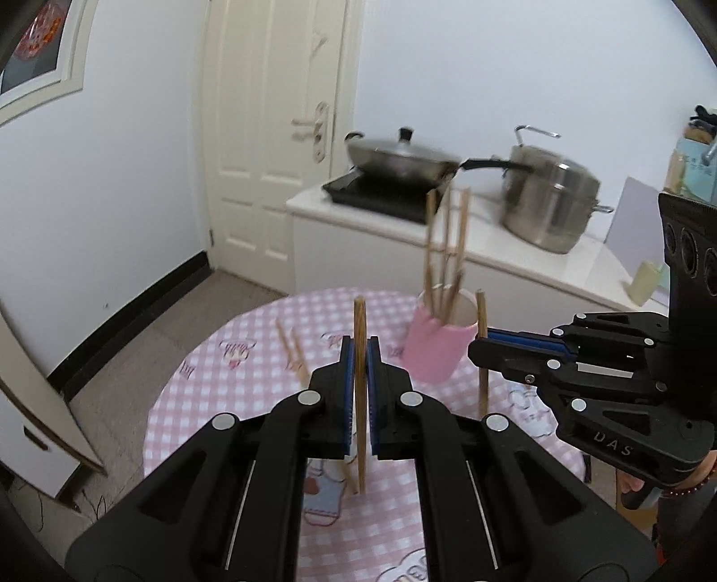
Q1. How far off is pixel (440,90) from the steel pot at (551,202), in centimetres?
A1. 55.2 centimeters

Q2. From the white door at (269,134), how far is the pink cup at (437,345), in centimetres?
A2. 116.5 centimeters

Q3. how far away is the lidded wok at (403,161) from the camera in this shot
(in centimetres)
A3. 59.1 centimeters

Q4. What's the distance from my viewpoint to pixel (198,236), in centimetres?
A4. 154.5 centimeters

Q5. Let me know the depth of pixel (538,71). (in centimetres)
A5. 58.8 centimeters

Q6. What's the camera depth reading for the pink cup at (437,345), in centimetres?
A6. 30.2 centimeters

